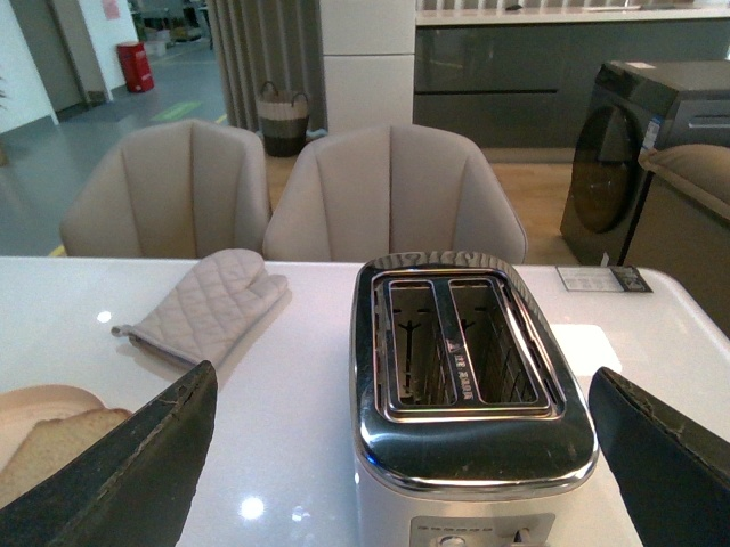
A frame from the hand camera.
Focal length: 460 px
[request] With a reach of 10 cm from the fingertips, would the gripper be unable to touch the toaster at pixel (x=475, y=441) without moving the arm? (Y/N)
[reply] Y
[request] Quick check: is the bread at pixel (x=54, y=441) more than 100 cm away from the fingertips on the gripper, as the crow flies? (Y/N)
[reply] N
